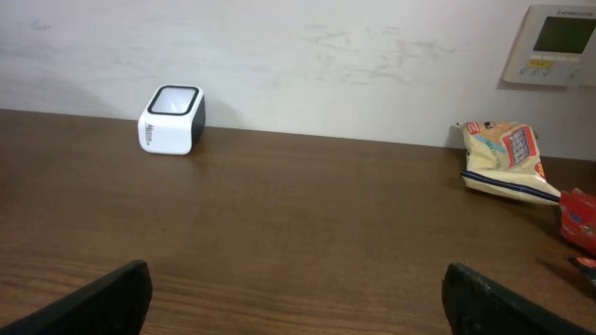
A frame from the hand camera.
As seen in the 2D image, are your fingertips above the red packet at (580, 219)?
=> No.
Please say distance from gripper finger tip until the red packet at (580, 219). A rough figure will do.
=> About 42 centimeters from the red packet at (580, 219).
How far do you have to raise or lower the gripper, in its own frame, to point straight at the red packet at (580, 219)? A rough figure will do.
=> You'd move 13 centimeters down.
